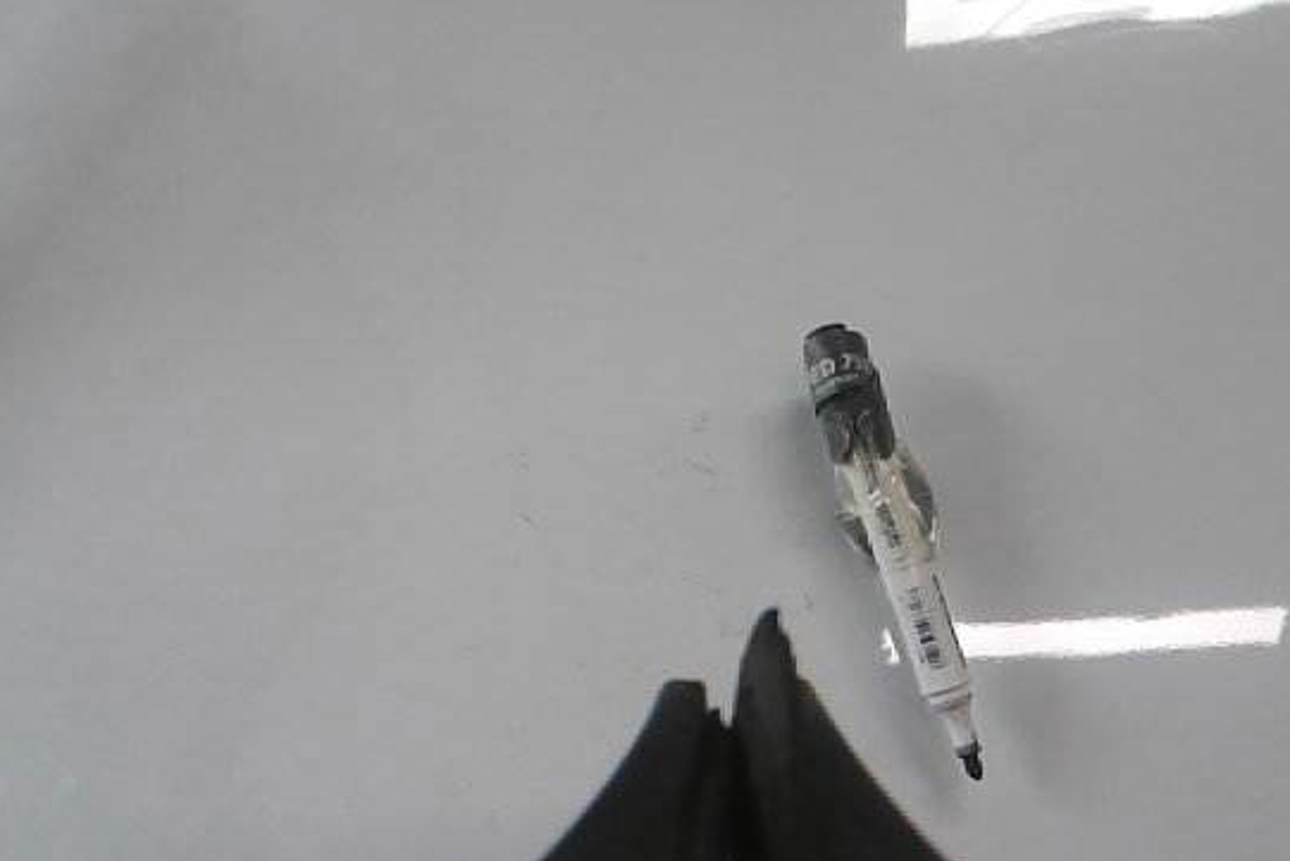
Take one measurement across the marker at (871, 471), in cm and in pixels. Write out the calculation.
Physical size ≈ 11.6 cm
Endpoints: (809, 331), (972, 697)
Size in pixels = √((972 - 809)² + (697 - 331)²) = 401 px
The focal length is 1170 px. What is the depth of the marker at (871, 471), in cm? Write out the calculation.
Distance from the camera = focal length × physical size / size in pixels = 1170 × 11.6 / 401 = 33.8 cm
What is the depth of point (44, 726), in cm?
36.4
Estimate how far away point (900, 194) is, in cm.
38.2
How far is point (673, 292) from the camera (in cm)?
38.0
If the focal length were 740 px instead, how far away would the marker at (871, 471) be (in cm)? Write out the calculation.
Distance from the camera = focal length × physical size / size in pixels = 740 × 11.6 / 401 = 21.4 cm
